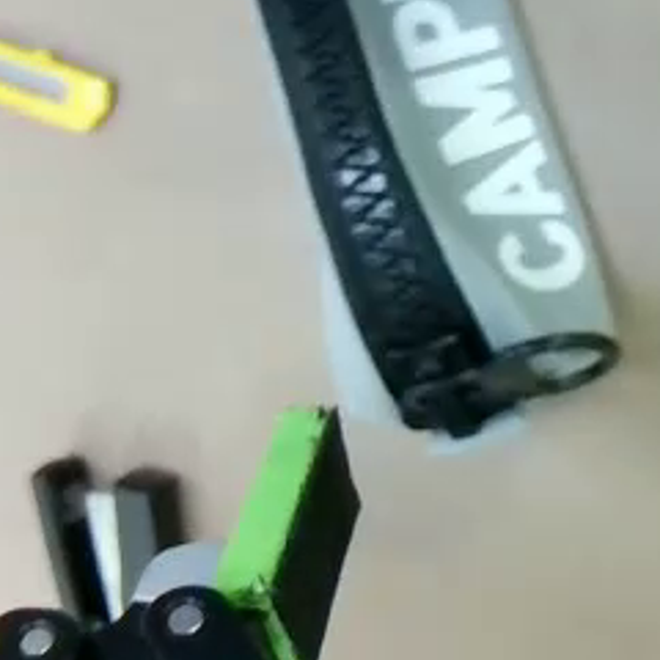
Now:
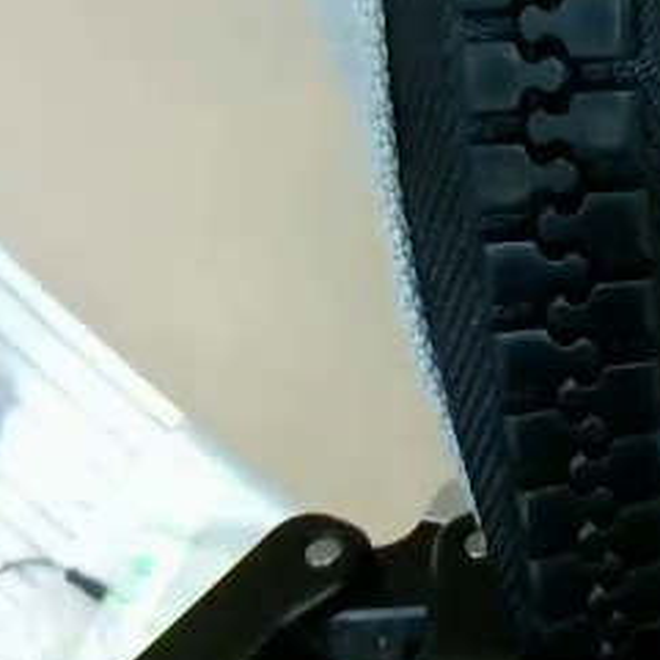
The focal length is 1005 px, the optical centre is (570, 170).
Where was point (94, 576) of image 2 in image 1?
out of view
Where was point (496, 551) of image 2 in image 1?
on the gripper
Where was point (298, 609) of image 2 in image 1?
on the gripper
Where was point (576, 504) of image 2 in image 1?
moved
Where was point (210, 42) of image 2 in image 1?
out of view
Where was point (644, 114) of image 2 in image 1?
moved
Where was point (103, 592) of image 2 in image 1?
out of view
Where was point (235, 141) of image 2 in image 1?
out of view
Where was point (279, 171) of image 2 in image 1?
out of view
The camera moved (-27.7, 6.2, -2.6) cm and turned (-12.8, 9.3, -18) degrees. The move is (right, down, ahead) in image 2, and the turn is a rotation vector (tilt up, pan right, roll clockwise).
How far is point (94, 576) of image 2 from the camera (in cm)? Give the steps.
Match in image 1: out of view, so can't triangulate
Depth ≈ 55.4 cm
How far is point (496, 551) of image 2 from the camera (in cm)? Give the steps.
Match in image 1: it moves with the camera, so can't triangulate
Depth ≈ 8.8 cm
